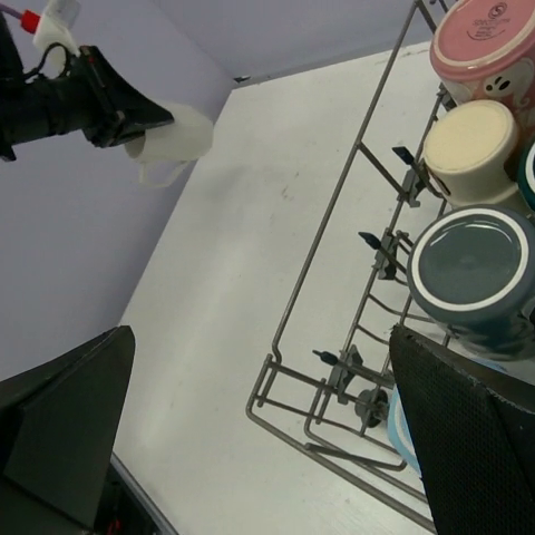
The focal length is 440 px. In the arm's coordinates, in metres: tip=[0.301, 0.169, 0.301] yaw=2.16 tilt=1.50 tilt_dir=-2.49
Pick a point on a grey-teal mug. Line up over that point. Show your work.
Grey-teal mug: at (485, 278)
Spot straight below the gripper: (518, 459)
Gap right in the picture ≈ 0.044 m (measured parallel to the ground, though from here the point appears left of the landing spot)
Gap up in the picture ≈ 0.076 m
Picture right, in the arm's axes = (cos(yaw), sin(yaw)) = (cos(2.16), sin(2.16)) = (-0.556, 0.831)
Picture up, in the arm's axes = (-sin(yaw), cos(yaw)) = (-0.831, -0.556)
Move = gap right × picture right + gap up × picture up = 0.044 × (-0.556, 0.831) + 0.076 × (-0.831, -0.556) = (-0.088, -0.006) m
New position = tip + move = (0.301, 0.169) + (-0.088, -0.006) = (0.213, 0.163) m
Distance to move = √((-0.088)² + (-0.006)²) = 0.088 m
Lined up before the move (within 0.02 m)? 0.088 ≥ 0.02, so no
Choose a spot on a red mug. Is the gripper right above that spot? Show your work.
Red mug: at (513, 52)
Spot straight below the gripper: (518, 459)
Gap right in the picture ≈ 0.111 m
Gap up in the picture ≈ 0.215 m
Picture right, in the arm's axes = (cos(yaw), sin(yaw)) = (cos(2.16), sin(2.16)) = (-0.556, 0.831)
Picture up, in the arm's axes = (-sin(yaw), cos(yaw)) = (-0.831, -0.556)
Move = gap right × picture right + gap up × picture up = 0.111 × (-0.556, 0.831) + 0.215 × (-0.831, -0.556) = (-0.240, -0.027) m
New position = tip + move = (0.301, 0.169) + (-0.240, -0.027) = (0.061, 0.142) m
Distance to move = √((-0.240)² + (-0.027)²) = 0.242 m
Lined up (within 0.02 m)? 0.242 ≥ 0.02, so no
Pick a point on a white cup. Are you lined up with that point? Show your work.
White cup: at (470, 145)
Spot straight below the gripper: (518, 459)
Gap right in the picture ≈ 0.063 m (measured parallel to the ground, though from here the point appears left of the landing spot)
Gap up in the picture ≈ 0.181 m
Picture right, in the arm's axes = (cos(yaw), sin(yaw)) = (cos(2.16), sin(2.16)) = (-0.556, 0.831)
Picture up, in the arm's axes = (-sin(yaw), cos(yaw)) = (-0.831, -0.556)
Move = gap right × picture right + gap up × picture up = 0.063 × (-0.556, 0.831) + 0.181 × (-0.831, -0.556) = (-0.185, -0.048) m
New position = tip + move = (0.301, 0.169) + (-0.185, -0.048) = (0.116, 0.121) m
Distance to move = √((-0.185)² + (-0.048)²) = 0.191 m
Lined up (within 0.02 m)? 0.191 ≥ 0.02, so no
